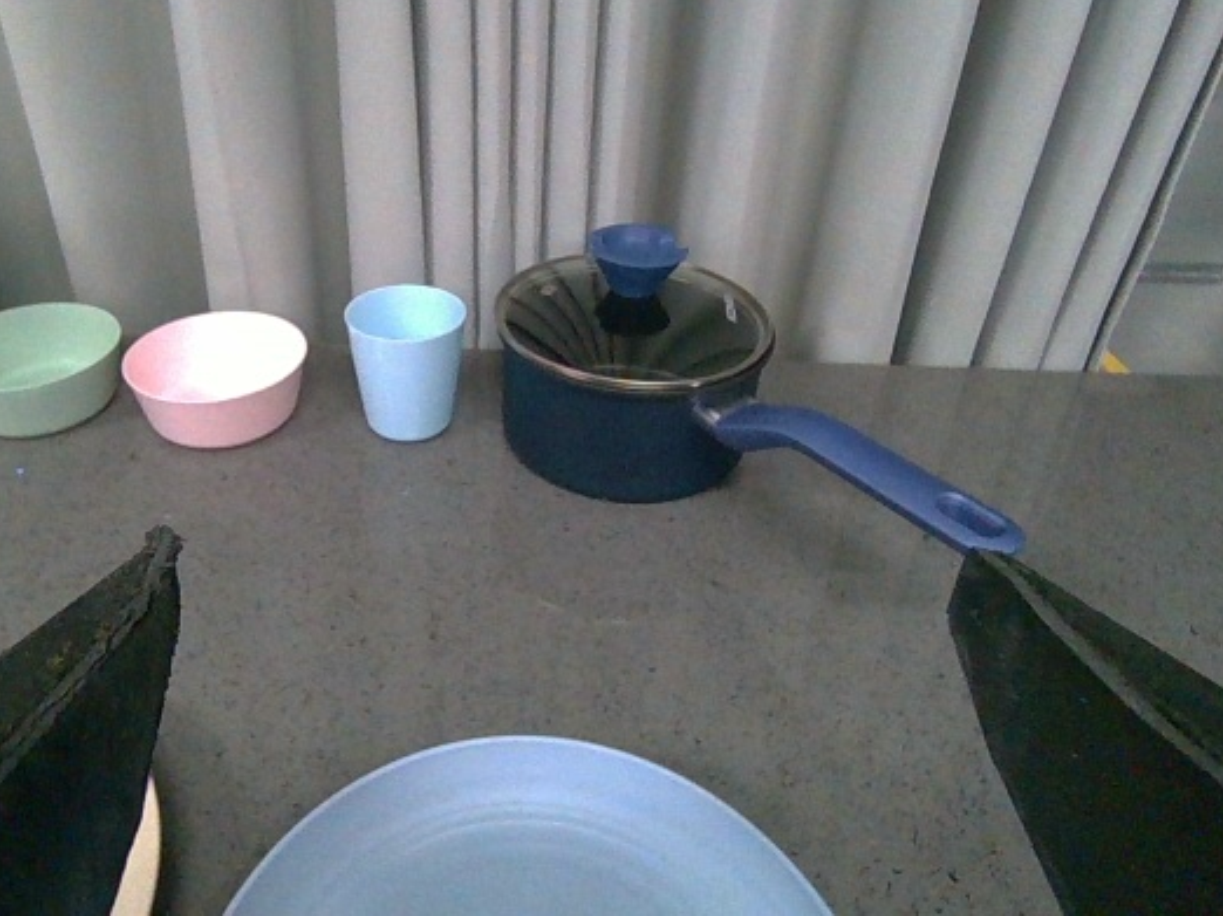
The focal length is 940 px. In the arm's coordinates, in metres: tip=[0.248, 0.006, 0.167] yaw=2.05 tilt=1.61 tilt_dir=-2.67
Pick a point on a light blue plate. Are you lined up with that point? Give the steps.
Light blue plate: at (528, 832)
Where the gripper would land if lowered straight down: below the picture
Offset right in the picture: about 0.003 m
Offset up in the picture: about 0.156 m
Picture right, in the arm's axes = (cos(yaw), sin(yaw)) = (cos(2.05), sin(2.05)) = (-0.461, 0.887)
Picture up, in the arm's axes = (-sin(yaw), cos(yaw)) = (-0.887, -0.461)
Move = offset right * picture right + offset up * picture up = 0.003 * (-0.461, 0.887) + 0.156 * (-0.887, -0.461) = (-0.140, -0.069) m
Target = tip + move = (0.248, 0.006) + (-0.140, -0.069) = (0.108, -0.063) m
Distance to move = sqrt((-0.140)^2 + (-0.069)^2) = 0.156 m
Lined up (within 0.02 m)? 0.156 >= 0.02, so no
